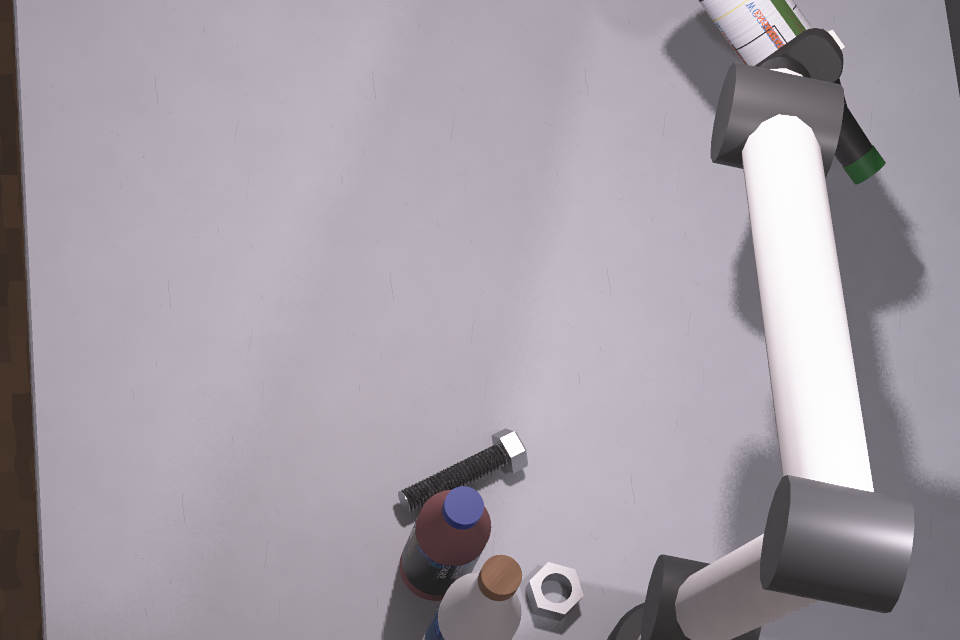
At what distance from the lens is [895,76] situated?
2826 mm

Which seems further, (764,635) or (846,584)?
(764,635)

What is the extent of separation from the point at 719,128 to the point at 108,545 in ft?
1.998

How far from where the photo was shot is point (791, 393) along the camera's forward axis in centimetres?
209.3

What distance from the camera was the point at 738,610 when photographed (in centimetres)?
222.9

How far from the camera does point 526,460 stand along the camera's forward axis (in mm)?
2624

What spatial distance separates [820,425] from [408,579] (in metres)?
0.598

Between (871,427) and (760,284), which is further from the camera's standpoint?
(871,427)

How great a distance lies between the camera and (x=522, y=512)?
2630mm

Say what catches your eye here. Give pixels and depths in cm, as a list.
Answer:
- nut [561,577]: 260.1 cm

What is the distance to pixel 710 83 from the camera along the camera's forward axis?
2796 mm

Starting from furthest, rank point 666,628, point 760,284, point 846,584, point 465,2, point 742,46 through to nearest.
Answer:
1. point 465,2
2. point 742,46
3. point 666,628
4. point 760,284
5. point 846,584

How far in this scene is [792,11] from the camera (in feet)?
8.432

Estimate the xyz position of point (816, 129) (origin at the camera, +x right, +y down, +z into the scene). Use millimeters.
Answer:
(234, -133, 2285)

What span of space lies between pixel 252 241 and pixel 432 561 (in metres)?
0.337

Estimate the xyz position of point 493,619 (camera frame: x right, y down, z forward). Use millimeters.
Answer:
(10, 220, 2412)

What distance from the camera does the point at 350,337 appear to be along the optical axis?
2662 mm

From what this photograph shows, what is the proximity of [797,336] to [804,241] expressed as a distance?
0.090m
